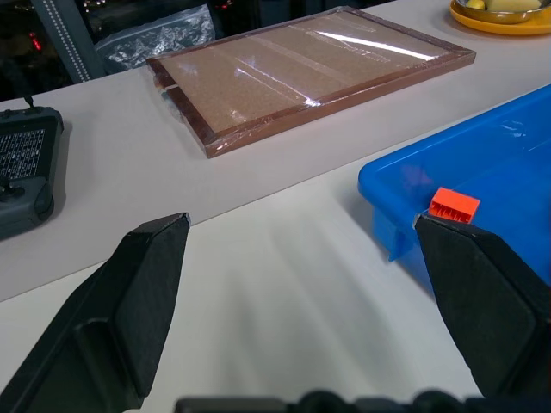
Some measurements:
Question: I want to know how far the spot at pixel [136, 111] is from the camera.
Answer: roughly 41.0 centimeters

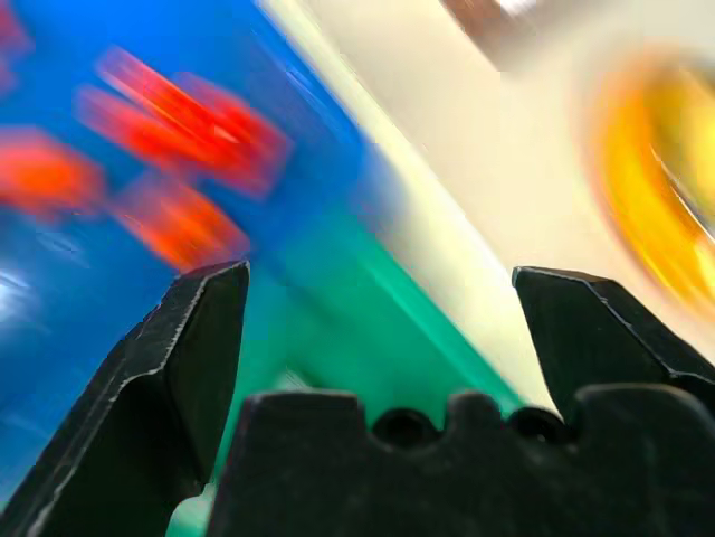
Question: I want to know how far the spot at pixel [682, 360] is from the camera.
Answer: roughly 6.0 centimeters

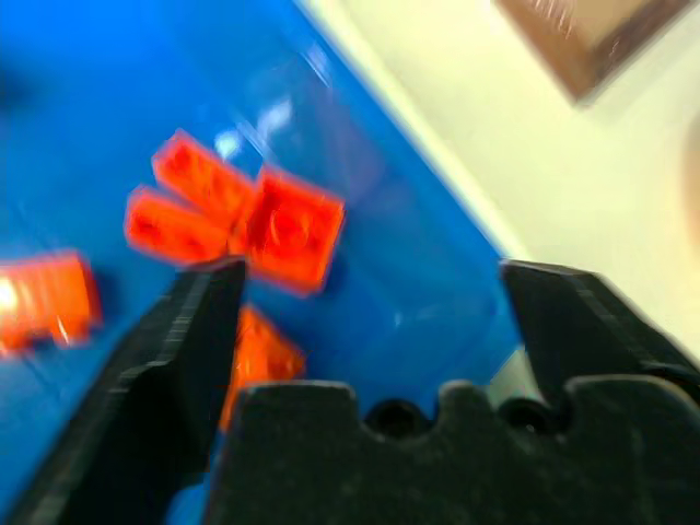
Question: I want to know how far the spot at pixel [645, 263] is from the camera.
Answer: roughly 21.7 centimeters

